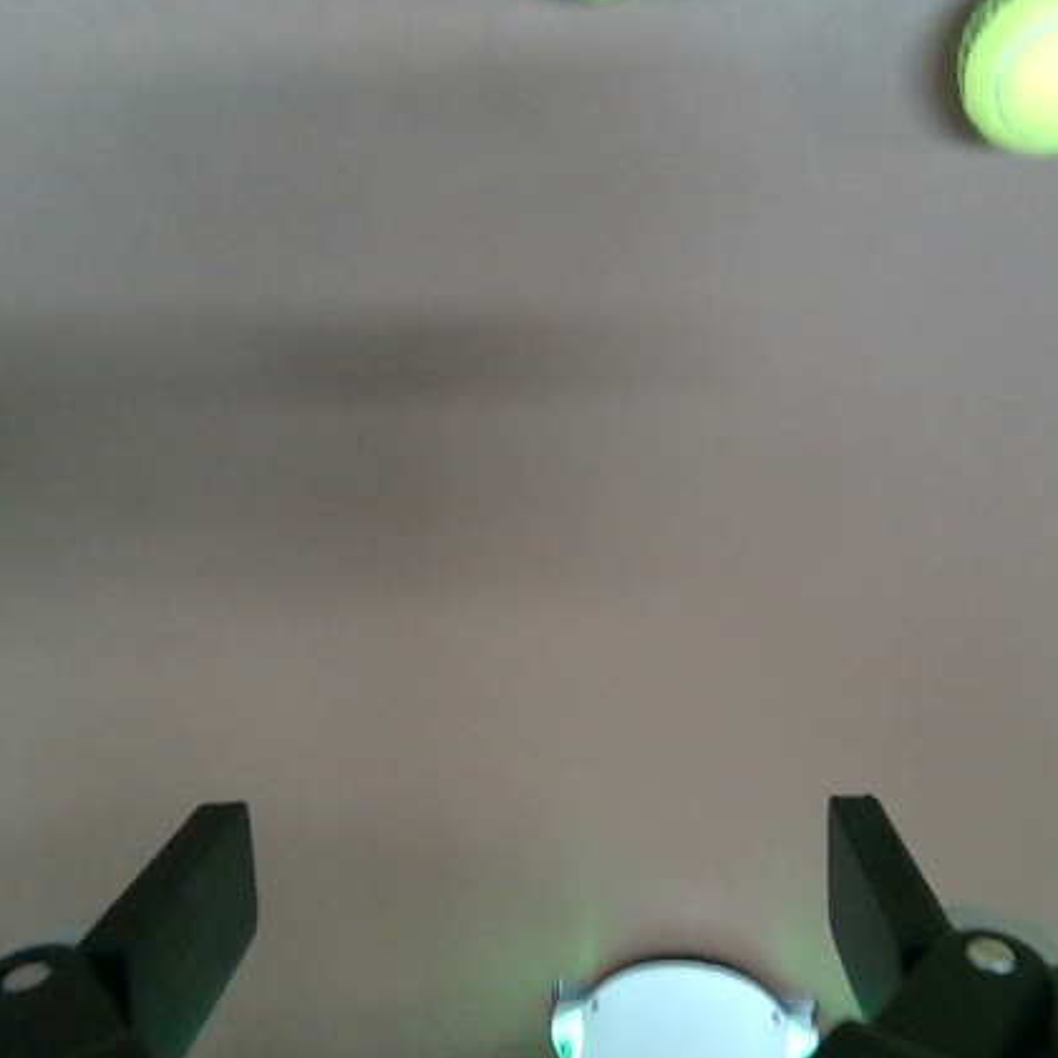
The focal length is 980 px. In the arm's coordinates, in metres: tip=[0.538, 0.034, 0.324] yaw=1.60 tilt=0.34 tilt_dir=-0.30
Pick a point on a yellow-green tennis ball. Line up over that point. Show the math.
Yellow-green tennis ball: at (1056, 41)
Where the gripper would land: (651, 291)
Error right in the image ≈ 0.147 m
Error up in the image ≈ 0.110 m
Image right, in the arm's axes = (cos(yaw), sin(yaw)) = (cos(1.60), sin(1.60)) = (-0.029, 1.000)
Image up, in the arm's axes = (-sin(yaw), cos(yaw)) = (-1.000, -0.029)
Move = error right × image right + error up × image up = 0.147 × (-0.029, 1.000) + 0.110 × (-1.000, -0.029) = (-0.114, 0.144) m
Goal = tip + move = (0.538, 0.034) + (-0.114, 0.144) = (0.424, 0.178) m
Distance to move = √((-0.114)² + 0.144²) = 0.184 m
Already lined up (within 0.02 m)? 0.184 ≥ 0.02, so no
